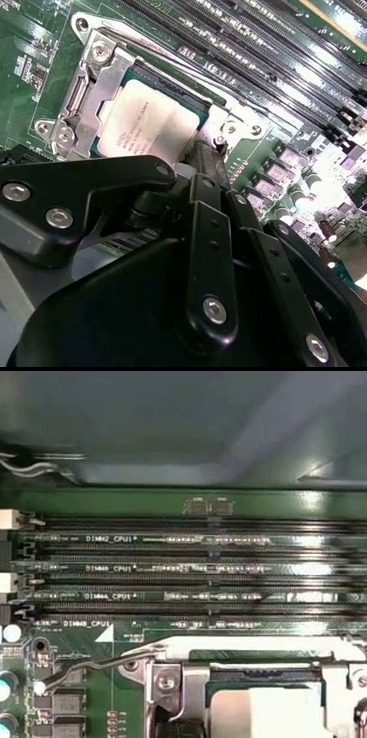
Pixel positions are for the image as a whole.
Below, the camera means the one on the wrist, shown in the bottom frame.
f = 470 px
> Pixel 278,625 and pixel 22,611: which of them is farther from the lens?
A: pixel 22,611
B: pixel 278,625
B
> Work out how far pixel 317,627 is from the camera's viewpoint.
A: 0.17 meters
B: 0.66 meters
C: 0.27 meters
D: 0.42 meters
A
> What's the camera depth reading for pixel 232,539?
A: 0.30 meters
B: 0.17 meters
B
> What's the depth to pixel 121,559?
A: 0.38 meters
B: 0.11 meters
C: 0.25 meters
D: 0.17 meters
D
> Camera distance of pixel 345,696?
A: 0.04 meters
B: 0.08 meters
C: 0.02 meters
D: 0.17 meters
D
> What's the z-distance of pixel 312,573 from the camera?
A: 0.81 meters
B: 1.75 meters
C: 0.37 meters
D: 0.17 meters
D
